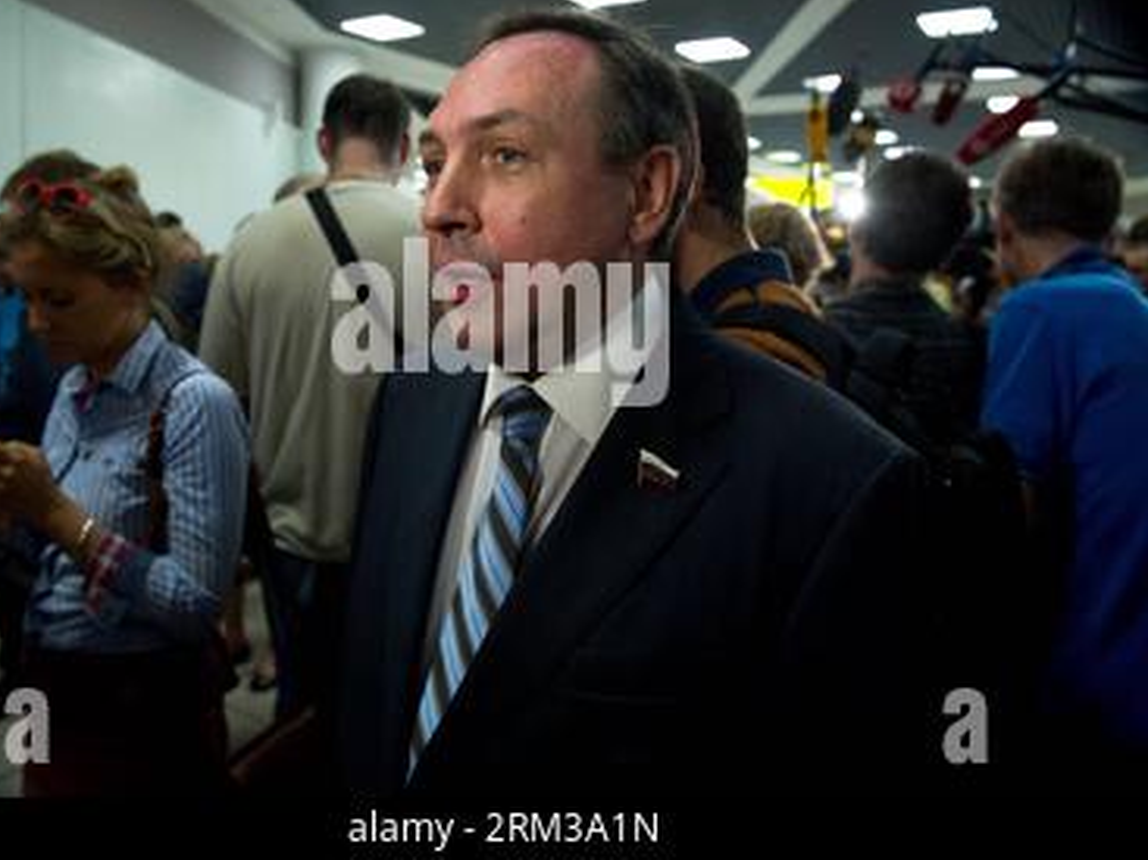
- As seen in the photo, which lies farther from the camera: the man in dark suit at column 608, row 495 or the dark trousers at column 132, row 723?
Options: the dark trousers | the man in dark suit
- the dark trousers
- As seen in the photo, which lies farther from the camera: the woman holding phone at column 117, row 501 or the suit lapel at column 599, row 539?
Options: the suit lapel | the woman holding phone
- the woman holding phone
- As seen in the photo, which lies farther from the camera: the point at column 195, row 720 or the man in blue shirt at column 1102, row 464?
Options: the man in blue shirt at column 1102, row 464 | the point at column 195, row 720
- the man in blue shirt at column 1102, row 464
